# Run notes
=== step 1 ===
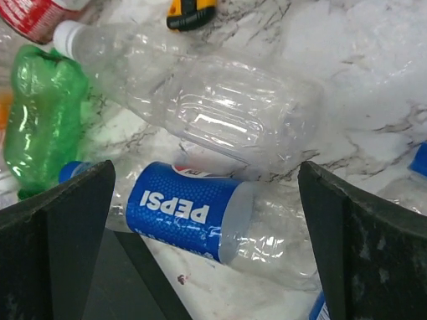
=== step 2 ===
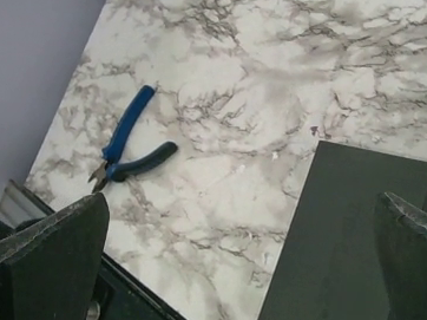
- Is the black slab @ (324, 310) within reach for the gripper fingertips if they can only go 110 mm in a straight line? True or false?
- False
